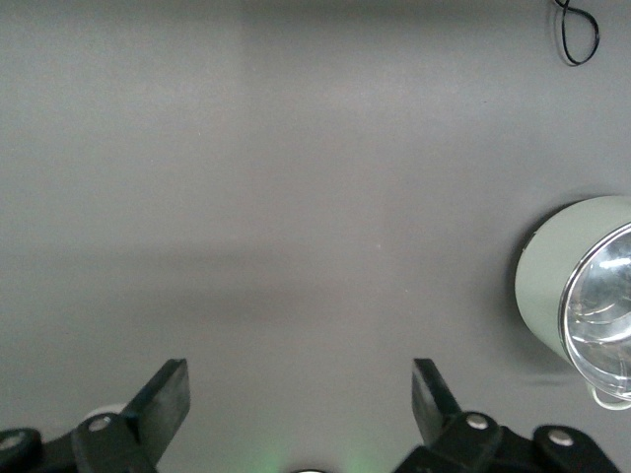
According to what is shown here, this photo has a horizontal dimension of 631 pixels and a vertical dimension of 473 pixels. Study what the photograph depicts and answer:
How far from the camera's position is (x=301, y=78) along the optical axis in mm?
521

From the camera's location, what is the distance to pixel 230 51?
0.514 metres

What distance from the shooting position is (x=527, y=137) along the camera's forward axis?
21.08 inches

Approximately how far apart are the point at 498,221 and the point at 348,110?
0.274 m

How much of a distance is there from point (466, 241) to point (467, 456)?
520 mm

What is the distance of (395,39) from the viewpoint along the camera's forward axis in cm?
50.8

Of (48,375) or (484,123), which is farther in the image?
(48,375)

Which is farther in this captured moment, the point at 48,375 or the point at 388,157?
the point at 48,375

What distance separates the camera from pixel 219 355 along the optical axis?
624mm

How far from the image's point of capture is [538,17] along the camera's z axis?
1.638ft

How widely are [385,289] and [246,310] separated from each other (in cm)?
22.0

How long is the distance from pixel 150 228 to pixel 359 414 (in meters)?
0.458

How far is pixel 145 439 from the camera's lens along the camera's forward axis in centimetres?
11.8

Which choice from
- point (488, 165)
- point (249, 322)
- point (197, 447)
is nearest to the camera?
point (488, 165)

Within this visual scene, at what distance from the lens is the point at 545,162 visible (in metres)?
0.543

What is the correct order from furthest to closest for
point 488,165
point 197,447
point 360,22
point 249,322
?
point 197,447
point 249,322
point 488,165
point 360,22

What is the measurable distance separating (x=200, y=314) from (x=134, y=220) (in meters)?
0.178

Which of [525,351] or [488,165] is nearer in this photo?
[488,165]

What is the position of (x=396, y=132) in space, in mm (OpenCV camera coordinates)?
(111, -148, 536)

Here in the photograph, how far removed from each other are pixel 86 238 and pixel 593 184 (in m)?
0.760

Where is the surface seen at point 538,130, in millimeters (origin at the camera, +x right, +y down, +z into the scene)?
(311, -151, 533)

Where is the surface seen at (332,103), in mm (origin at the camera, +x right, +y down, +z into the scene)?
(20, -186, 528)

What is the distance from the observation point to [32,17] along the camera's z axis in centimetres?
50.7
